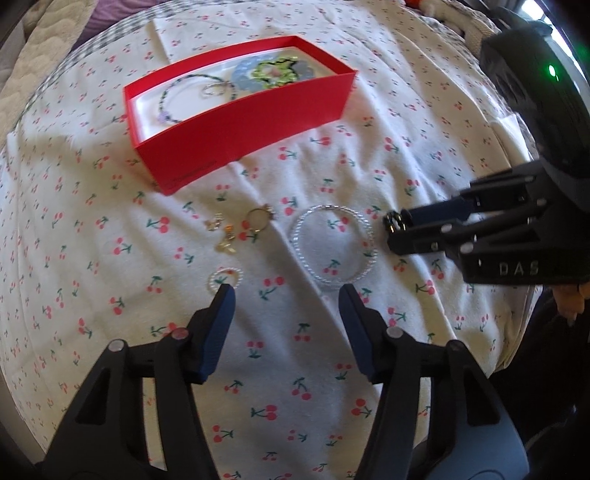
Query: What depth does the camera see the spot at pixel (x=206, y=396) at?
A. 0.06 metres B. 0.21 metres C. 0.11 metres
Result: C
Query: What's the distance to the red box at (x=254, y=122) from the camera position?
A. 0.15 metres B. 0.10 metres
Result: A
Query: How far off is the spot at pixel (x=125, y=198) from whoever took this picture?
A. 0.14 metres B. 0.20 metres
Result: A
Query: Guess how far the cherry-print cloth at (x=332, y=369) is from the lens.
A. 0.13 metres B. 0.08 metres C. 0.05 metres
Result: A
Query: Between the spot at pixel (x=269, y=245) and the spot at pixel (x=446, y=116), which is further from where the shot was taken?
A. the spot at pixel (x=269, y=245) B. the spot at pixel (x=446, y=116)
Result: B
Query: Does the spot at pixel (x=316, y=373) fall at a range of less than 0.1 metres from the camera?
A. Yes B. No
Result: B
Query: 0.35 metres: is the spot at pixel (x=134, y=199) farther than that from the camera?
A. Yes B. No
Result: B
